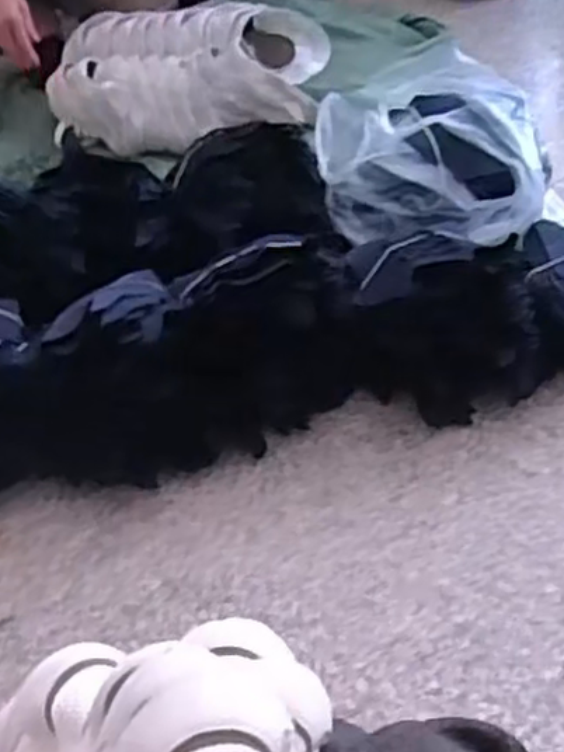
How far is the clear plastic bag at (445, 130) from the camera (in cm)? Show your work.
Edges: (313, 148), (542, 148)
Real span ~ 35.5 cm
Span in the image = 542 - 313 = 229 px
Focal length ~ 920 px
Distance from the camera = focal length * real span / span in the image = 920 * 35.5 / 229 = 142.6 cm
